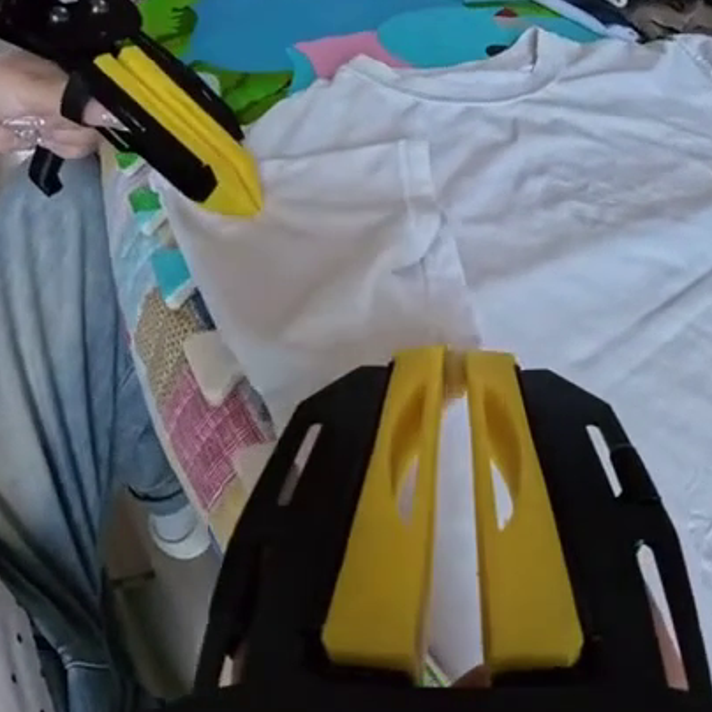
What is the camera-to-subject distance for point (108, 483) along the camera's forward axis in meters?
0.53

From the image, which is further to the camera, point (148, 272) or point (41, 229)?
point (41, 229)

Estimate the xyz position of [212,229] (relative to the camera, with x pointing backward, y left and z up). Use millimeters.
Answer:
(-301, 91, 77)

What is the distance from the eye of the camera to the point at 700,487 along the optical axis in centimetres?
20.5

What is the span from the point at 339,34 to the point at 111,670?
66.5 cm

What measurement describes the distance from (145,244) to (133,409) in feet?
0.95

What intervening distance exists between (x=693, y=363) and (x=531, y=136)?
23.6cm

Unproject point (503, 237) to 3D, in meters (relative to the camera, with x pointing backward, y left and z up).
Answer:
(-0.302, -0.092, 0.077)

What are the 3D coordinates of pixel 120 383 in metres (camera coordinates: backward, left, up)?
(-0.537, 0.267, -0.030)

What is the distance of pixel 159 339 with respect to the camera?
0.32 m

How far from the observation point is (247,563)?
2.87 inches

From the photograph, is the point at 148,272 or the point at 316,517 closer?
the point at 316,517

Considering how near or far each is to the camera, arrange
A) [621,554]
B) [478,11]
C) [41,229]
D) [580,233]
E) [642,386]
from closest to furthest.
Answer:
[621,554]
[642,386]
[580,233]
[41,229]
[478,11]

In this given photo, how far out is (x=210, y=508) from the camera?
27.8 centimetres

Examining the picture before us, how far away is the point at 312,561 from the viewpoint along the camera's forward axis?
7.1 cm

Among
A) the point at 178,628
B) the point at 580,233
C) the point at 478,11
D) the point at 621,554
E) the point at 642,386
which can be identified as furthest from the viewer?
the point at 178,628

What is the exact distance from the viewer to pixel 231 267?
0.918 ft

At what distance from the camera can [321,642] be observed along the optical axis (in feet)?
0.20

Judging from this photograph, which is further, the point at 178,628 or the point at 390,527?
the point at 178,628

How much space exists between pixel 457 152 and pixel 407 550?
1.142 feet

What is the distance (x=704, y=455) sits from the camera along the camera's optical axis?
0.705 feet

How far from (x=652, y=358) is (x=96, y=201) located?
0.52 meters

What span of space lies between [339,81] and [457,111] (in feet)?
0.35
